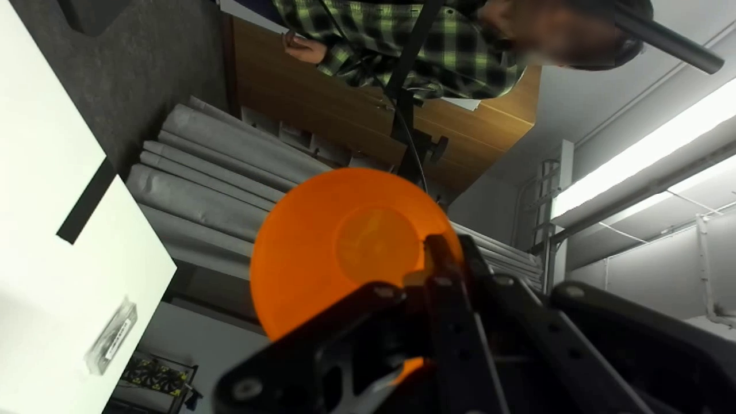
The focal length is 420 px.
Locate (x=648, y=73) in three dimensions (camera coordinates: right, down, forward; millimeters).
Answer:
(1990, -965, 3016)

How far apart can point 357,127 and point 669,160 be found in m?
2.207

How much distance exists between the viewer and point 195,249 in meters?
2.235

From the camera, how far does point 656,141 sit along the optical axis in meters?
2.759

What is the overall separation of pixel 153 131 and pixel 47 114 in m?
2.143

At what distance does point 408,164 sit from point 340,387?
476mm

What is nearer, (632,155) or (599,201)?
(632,155)

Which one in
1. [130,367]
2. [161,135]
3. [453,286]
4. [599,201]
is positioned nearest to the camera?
[453,286]

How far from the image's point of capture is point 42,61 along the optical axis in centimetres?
37.4

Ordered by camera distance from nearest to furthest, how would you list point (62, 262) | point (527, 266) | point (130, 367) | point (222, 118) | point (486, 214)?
1. point (62, 262)
2. point (222, 118)
3. point (130, 367)
4. point (527, 266)
5. point (486, 214)

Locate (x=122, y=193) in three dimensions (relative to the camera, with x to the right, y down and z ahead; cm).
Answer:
(-36.1, -2.2, 61.5)

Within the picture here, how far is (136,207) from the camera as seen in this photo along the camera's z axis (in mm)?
680

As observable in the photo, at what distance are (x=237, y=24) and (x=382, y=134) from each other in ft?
4.490

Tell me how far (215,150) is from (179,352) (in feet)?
6.293

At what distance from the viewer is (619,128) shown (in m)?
3.386

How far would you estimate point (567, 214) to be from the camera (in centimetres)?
351.6

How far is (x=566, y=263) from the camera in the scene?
148.87 inches

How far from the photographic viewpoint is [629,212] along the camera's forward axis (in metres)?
3.091

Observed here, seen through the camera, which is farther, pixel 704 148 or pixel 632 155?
pixel 632 155

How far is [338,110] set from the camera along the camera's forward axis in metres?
3.356

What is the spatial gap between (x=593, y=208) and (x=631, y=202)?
364mm

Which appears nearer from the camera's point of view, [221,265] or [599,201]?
[221,265]

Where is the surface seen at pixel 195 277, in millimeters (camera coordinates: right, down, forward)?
(-1549, 617, 3760)
